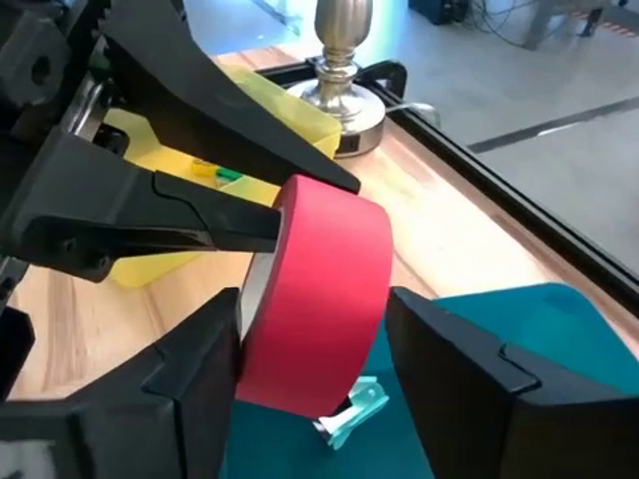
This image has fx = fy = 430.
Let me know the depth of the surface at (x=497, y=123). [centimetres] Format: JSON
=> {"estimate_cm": 223.0}
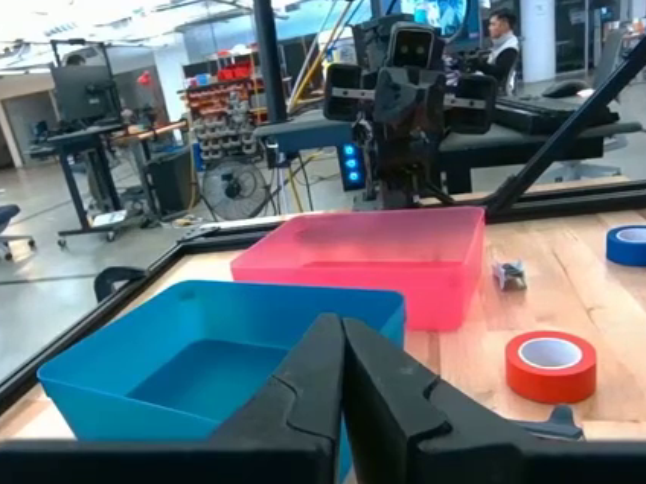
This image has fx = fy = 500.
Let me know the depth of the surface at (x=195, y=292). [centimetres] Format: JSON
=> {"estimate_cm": 51.4}
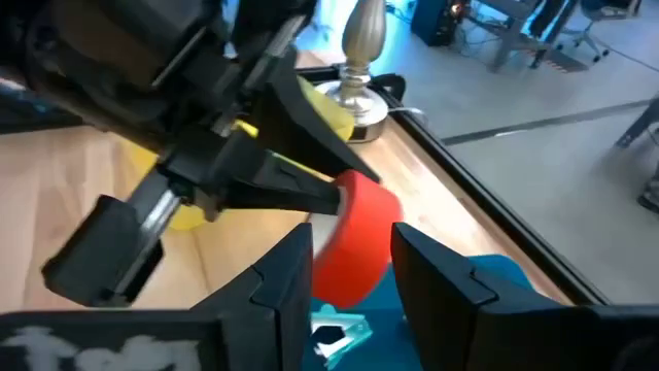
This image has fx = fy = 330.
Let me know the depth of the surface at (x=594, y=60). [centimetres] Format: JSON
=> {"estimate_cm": 350.8}
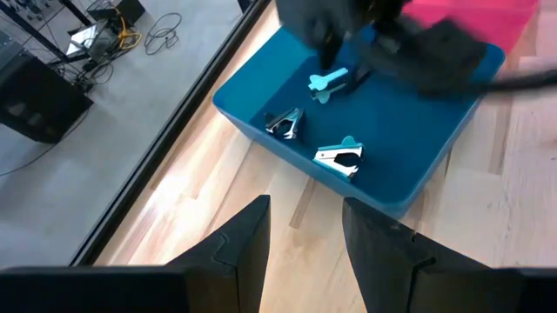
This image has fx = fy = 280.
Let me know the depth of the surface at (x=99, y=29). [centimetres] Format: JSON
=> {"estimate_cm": 291.4}
